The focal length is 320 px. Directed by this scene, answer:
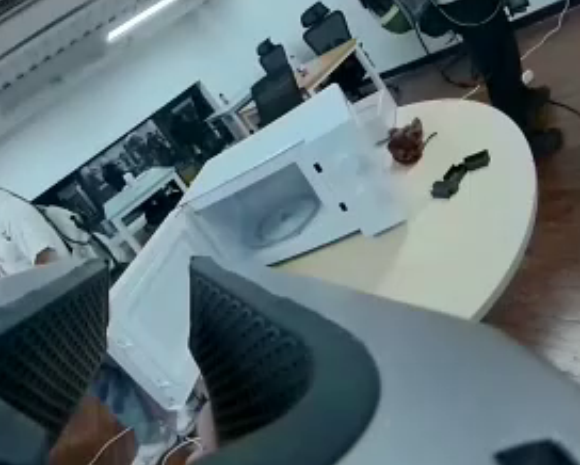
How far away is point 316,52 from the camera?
10.524 ft

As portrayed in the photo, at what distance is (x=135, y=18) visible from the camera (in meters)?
2.97

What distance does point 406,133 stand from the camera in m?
0.86

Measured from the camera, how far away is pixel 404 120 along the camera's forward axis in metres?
1.05

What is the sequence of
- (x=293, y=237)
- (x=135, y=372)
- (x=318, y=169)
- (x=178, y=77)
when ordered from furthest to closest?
(x=178, y=77)
(x=293, y=237)
(x=318, y=169)
(x=135, y=372)

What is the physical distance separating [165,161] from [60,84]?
1864mm

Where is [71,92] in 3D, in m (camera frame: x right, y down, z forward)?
(-2.835, -1.732, 3.321)

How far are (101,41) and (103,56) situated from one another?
9.43 inches

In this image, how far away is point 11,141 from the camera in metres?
3.06

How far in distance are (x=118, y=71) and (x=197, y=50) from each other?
130.0cm

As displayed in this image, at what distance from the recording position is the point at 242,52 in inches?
179.58

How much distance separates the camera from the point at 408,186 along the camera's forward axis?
811mm

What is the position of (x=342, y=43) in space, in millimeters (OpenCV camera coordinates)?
(625, -1727, 2919)

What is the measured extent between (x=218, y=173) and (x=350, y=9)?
10.793 feet

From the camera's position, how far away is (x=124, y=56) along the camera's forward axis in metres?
3.59

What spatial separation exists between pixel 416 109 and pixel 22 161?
14.518ft

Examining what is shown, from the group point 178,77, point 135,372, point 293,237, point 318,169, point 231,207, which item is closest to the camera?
point 135,372

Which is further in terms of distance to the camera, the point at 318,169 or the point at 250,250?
the point at 250,250

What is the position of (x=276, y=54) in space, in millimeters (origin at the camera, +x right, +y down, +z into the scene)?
(-41, -2133, 3685)

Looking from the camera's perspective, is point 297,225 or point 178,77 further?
point 178,77

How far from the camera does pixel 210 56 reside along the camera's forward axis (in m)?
4.32

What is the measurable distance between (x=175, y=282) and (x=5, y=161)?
4221 mm

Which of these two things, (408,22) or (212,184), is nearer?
(212,184)
